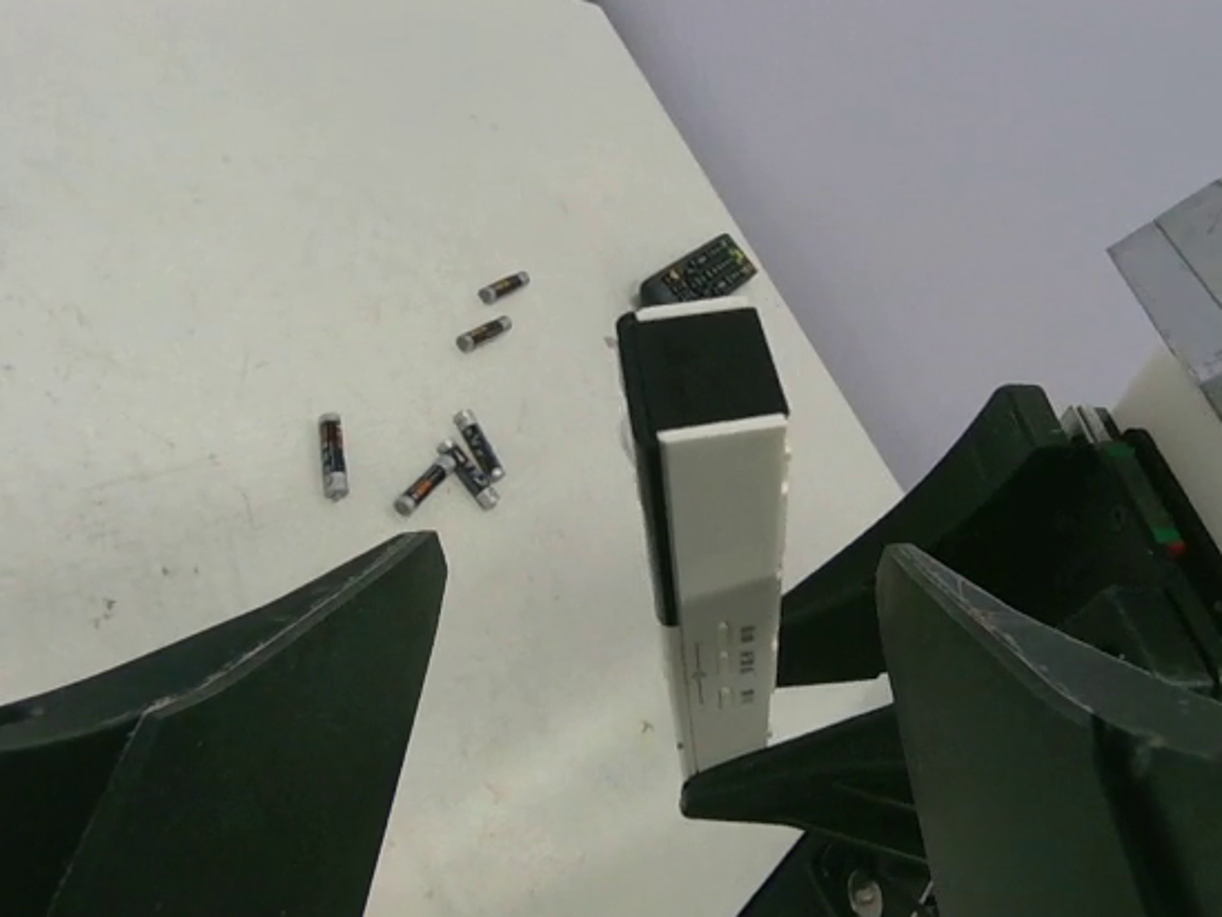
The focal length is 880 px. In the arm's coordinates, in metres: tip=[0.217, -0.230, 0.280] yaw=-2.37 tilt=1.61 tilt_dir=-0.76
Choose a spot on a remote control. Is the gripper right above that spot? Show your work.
Remote control: at (704, 537)
Spot straight below the gripper: (656, 557)
Gap right in the image: about -0.002 m
Gap up in the image: about -0.005 m (measured parallel to the ground, though from here the point appears above the landing spot)
Image right, in the arm's axes = (cos(yaw), sin(yaw)) = (cos(-2.37), sin(-2.37)) = (-0.717, -0.697)
Image up, in the arm's axes = (-sin(yaw), cos(yaw)) = (0.697, -0.717)
Move = gap right * image right + gap up * image up = -0.002 * (-0.717, -0.697) + (-0.005) * (0.697, -0.717) = (-0.002, 0.005) m
New position = tip + move = (0.217, -0.230) + (-0.002, 0.005) = (0.215, -0.225) m
Length of the move = sqrt((-0.002)^2 + 0.005^2) = 0.005 m
Lined up (within 0.02 m)? 0.005 < 0.02, so yes
